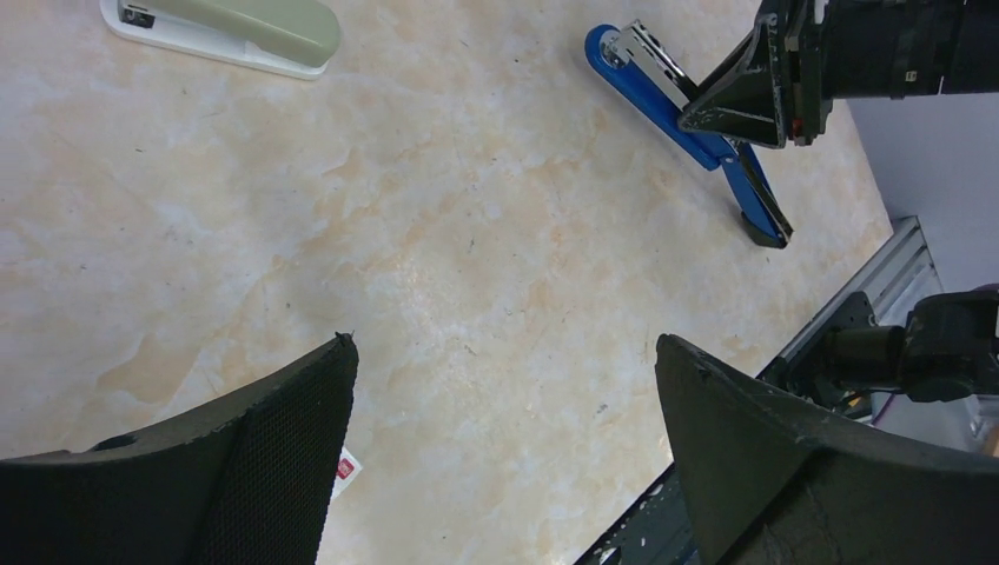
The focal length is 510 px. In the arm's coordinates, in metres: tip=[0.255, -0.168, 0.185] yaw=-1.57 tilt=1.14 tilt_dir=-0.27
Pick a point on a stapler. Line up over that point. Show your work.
Stapler: at (276, 35)
Spot straight below the gripper: (362, 367)
Gap right in the image ~ -0.065 m
Gap up in the image ~ 0.163 m
Image right, in the arm's axes = (cos(yaw), sin(yaw)) = (cos(-1.57), sin(-1.57)) = (0.001, -1.000)
Image up, in the arm's axes = (-sin(yaw), cos(yaw)) = (1.000, 0.001)
Move = gap right * image right + gap up * image up = -0.065 * (0.001, -1.000) + 0.163 * (1.000, 0.001) = (0.163, 0.065) m
Target = tip + move = (0.255, -0.168) + (0.163, 0.065) = (0.418, -0.103) m
Length of the move = sqrt(0.163**2 + 0.065**2) = 0.175 m
Lined up already (within 0.02 m)? 0.175 >= 0.02, so no
